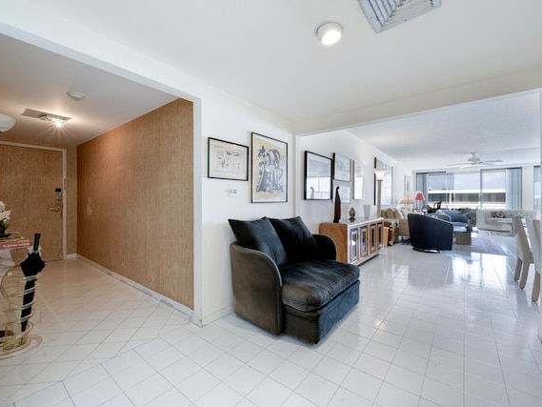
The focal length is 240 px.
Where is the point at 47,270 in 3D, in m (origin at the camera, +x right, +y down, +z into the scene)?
(-3.66, 1.09, 4.14)

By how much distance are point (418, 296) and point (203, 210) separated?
2.63 meters

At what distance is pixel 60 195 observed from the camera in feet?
15.5

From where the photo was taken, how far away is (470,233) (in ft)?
18.9

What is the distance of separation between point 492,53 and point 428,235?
406 centimetres

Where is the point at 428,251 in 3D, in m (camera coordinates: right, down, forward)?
(3.38, 1.02, 5.04)

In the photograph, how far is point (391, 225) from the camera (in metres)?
5.81

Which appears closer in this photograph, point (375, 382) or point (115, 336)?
point (375, 382)

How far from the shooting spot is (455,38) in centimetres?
156

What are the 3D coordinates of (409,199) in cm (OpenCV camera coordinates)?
(438, -12, 746)

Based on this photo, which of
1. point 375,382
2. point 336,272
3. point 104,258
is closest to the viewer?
point 375,382

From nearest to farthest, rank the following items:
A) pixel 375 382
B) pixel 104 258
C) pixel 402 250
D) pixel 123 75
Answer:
pixel 375 382 → pixel 123 75 → pixel 104 258 → pixel 402 250

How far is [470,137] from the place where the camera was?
16.0 feet

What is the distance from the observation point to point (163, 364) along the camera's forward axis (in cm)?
177

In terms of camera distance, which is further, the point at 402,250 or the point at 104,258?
the point at 402,250

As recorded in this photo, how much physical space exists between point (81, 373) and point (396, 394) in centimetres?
205

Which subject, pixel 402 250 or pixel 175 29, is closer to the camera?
pixel 175 29

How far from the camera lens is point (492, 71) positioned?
1944 mm

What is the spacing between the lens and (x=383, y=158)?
6.81m

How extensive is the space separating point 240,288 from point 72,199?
4.37 m

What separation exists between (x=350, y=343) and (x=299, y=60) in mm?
2294

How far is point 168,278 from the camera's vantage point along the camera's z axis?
2.74 meters

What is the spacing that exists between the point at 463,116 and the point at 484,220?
6426mm
